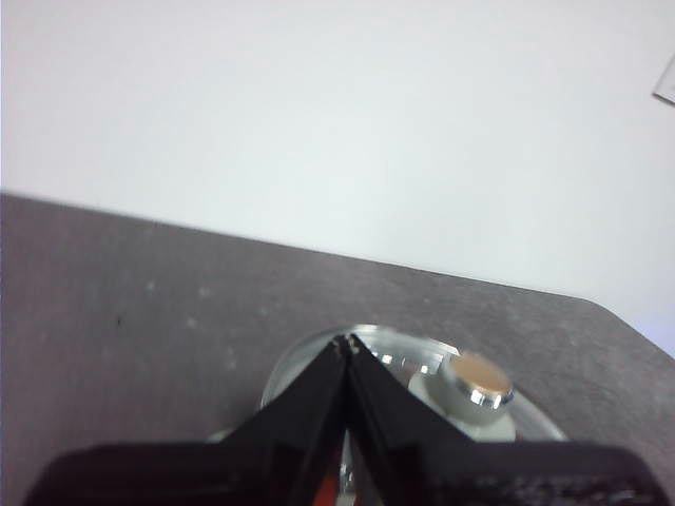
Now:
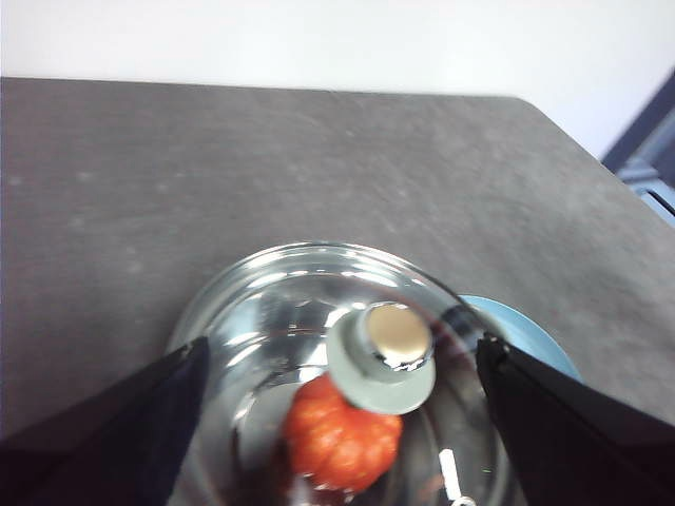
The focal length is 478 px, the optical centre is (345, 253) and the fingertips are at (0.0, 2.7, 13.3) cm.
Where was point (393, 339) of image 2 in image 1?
[476, 378]
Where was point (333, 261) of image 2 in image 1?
[416, 352]
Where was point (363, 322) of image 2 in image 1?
[449, 362]
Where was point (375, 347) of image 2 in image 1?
[460, 380]
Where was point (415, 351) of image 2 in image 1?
[496, 391]
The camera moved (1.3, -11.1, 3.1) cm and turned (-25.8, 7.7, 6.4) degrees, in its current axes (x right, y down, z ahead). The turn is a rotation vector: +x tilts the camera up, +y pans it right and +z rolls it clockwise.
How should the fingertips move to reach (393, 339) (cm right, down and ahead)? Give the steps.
Same point in image 1: (476, 378)
Lens distortion: small
Without the rotation = (476, 378) rotated by (25.8, -7.7, -6.4) degrees = (408, 147)
Disparity in y = 147 - 339 = -192 px
Pixels from centre = 147 - 253 = -106 px
Depth = (focal length · move down - pixels from centre · move ahead) / disparity = (478 · (-11.1) - (-106) · 3.1) / (-192) = (-5305.8 - (-328.6)) / (-192) = -4977.2 / (-192) = 25.9 cm
Right of the camera = (x - centre x) · depth / focal length = (393 - 345) · 25.9 / 478 = 2.6 cm
Down from the camera = (y - centre y) · depth / focal length = (339 - 253) · 25.9 / 478 = 4.7 cm
Offset = (right, down, depth) - fingertips = (2.6, 4.7, 25.9) - (0.0, 2.7, 13.3) = (2.6, 2.0, 12.6) cm
Between the fingers? no
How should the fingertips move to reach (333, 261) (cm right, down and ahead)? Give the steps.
Same point in image 1: (416, 352)
Lens distortion: small
Without the rotation = (416, 352) rotated by (25.8, -7.7, -6.4) degrees = (349, 128)
Disparity in y = 128 - 261 = -133 px
Pixels from centre = 128 - 253 = -125 px
Depth = (focal length · move down - pixels from centre · move ahead) / disparity = (478 · (-11.1) - (-125) · 3.1) / (-133) = (-5305.8 - (-387.5)) / (-133) = -4918.3 / (-133) = 37.0 cm
Right of the camera = (x - centre x) · depth / focal length = (333 - 345) · 37.0 / 478 = -0.9 cm
Down from the camera = (y - centre y) · depth / focal length = (261 - 253) · 37.0 / 478 = 0.6 cm
Offset = (right, down, depth) - fingertips = (-0.9, 0.6, 37.0) - (0.0, 2.7, 13.3) = (-0.9, -2.1, 23.7) cm
Between the fingers? no
